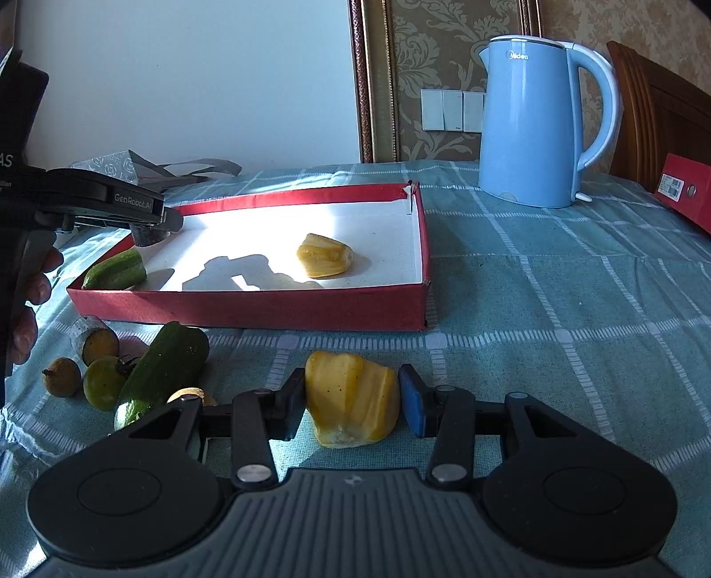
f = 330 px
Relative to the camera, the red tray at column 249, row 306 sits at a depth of 19.9 centimetres.
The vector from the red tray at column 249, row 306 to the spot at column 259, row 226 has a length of 17.1 centimetres.
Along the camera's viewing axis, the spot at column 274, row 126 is 67.1 centimetres out.
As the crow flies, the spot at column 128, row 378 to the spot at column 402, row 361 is 15.2 centimetres.
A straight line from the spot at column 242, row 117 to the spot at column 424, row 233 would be 64.6 centimetres long.
